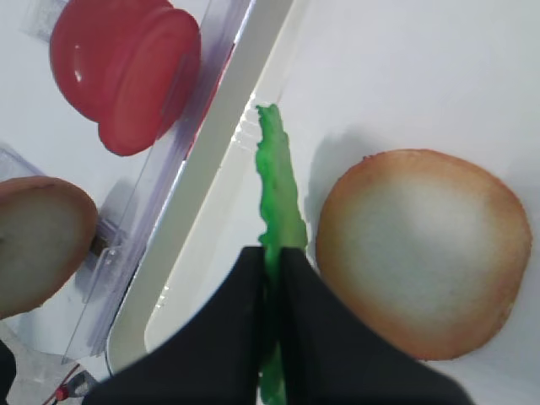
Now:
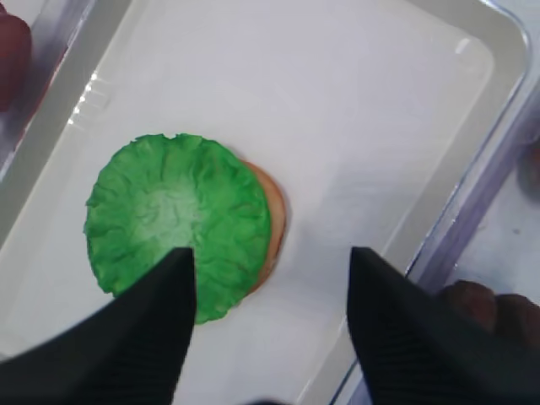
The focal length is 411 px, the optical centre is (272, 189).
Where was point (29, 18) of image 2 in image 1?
[198, 15]
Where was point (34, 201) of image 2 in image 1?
[204, 213]
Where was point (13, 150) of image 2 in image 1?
[185, 159]
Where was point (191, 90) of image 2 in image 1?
[376, 72]
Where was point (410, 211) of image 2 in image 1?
out of view
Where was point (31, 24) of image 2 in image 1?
[200, 21]
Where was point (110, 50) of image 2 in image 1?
[280, 38]
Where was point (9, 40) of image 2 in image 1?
[178, 38]
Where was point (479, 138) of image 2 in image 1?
out of view
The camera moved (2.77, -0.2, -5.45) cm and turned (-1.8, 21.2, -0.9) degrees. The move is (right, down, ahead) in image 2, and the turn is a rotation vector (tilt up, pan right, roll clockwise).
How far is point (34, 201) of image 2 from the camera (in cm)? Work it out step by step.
Match in image 1: (204, 213)
Lens distortion: small
Without the rotation = (204, 213) rotated by (1.8, -21.2, 0.9) degrees = (29, 200)
Disparity in x = 29 - 34 = -5 px, too small to triangulate
Depth: about 28.6 cm
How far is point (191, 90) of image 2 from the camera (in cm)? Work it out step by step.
Match in image 1: (376, 72)
Lens distortion: small
Without the rotation = (376, 72) rotated by (1.8, -21.2, 0.9) degrees = (224, 61)
Disparity in x = 224 - 191 = 33 px
Pixels from centre = 224 - 272 = -48 px
Depth = (focal length * move right - pixels from centre * move ahead) / disparity = (411 * 2.77 - (-48) * (-5.45)) / 33 = (1138.47 - 261.6) / 33 = 876.87 / 33 = 26.6 cm
